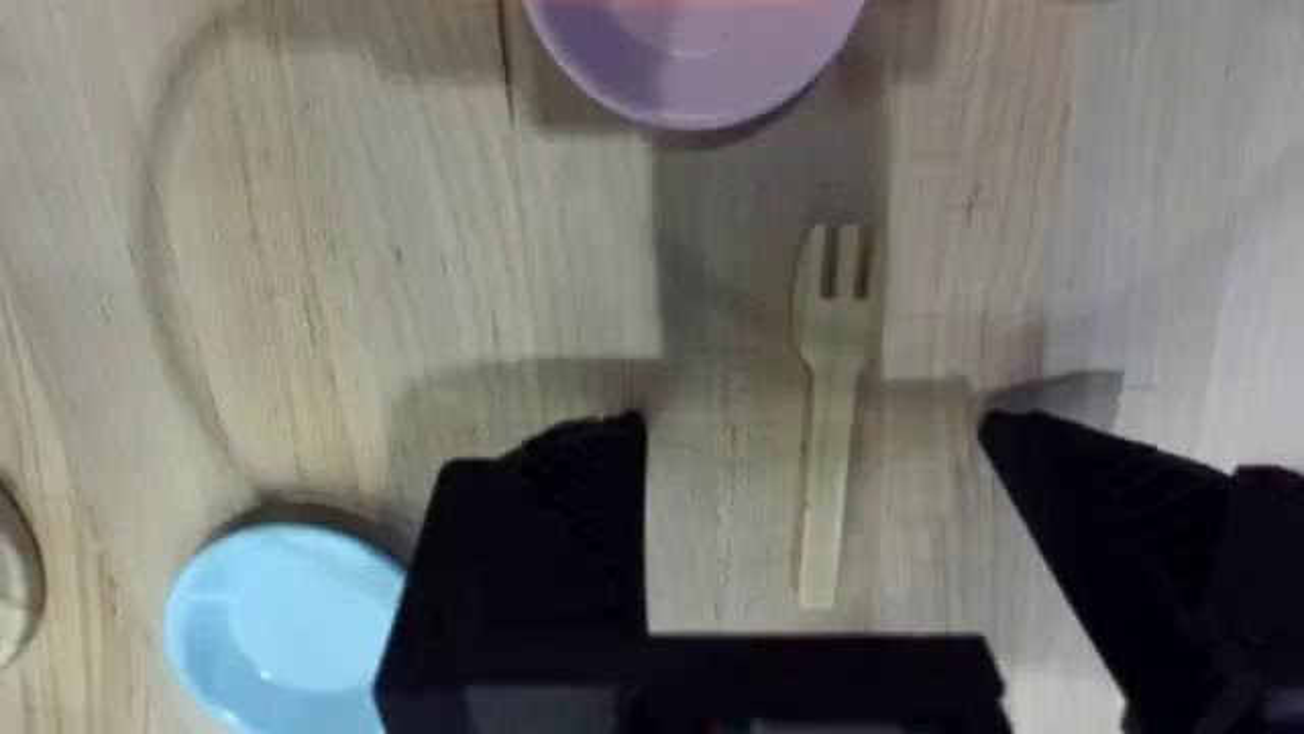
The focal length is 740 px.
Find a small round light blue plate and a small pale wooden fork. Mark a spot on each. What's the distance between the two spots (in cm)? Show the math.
Small round light blue plate: pixel (276, 622), depth ≈ 22.3 cm
Small pale wooden fork: pixel (830, 408), depth ≈ 20.4 cm
Offset across the image ≈ 17.4 cm
Depth offset = 22.3 - 20.4 = 1.9 cm
Straight-line distance = √(offset across the image² + depth offset²) = √(17.4² + 1.9²) = 17.5 cm
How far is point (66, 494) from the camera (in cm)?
21.3
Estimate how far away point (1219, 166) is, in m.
0.187
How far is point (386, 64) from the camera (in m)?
0.178
